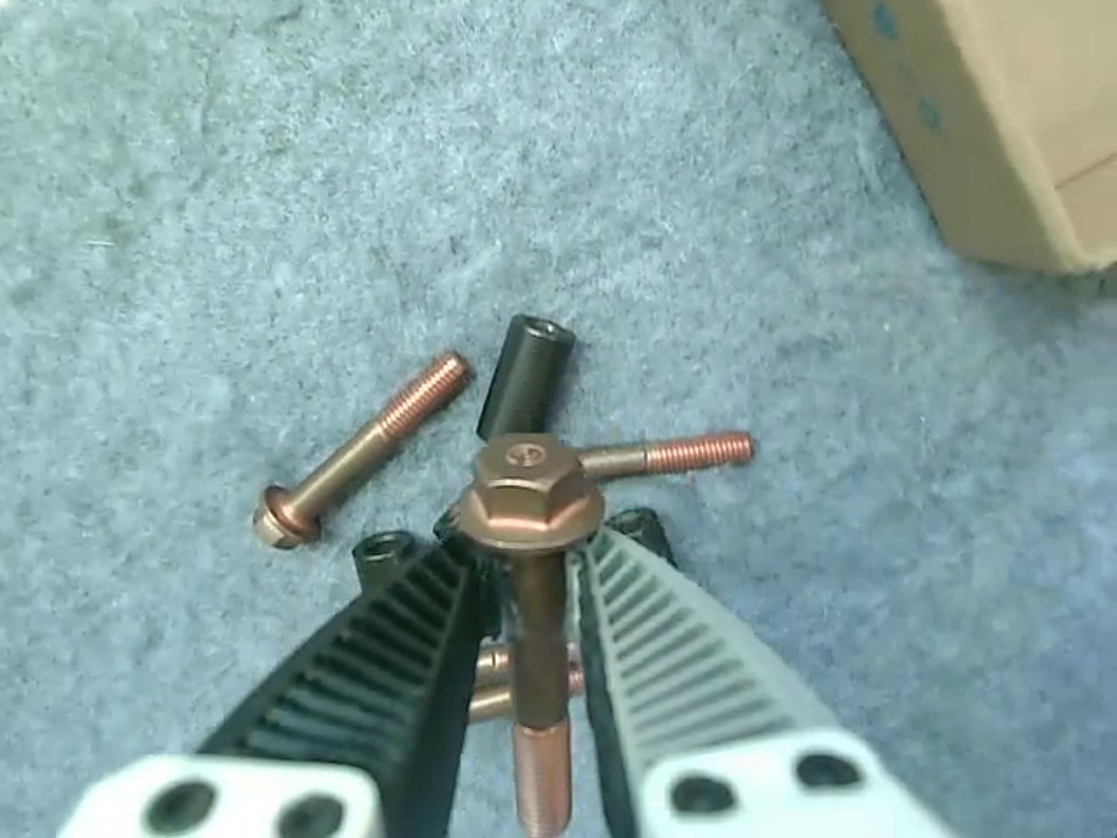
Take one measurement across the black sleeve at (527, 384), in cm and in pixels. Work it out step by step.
Physical span ≈ 1.7 cm
Edges: (495, 373), (556, 394)
Span in the image = √((556 − 495)² + (394 − 373)²) = 65 px
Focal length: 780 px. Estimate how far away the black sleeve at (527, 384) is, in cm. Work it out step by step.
Distance from the camera = focal length × physical span ÷ span in the image = 780 × 1.7 ÷ 65 = 20.4 cm
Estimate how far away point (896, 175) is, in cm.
19.8
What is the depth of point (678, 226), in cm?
20.4
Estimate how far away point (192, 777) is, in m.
0.073
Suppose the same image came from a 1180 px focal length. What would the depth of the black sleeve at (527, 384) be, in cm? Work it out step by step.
Distance from the camera = focal length × physical span ÷ span in the image = 1180 × 1.7 ÷ 65 = 30.9 cm
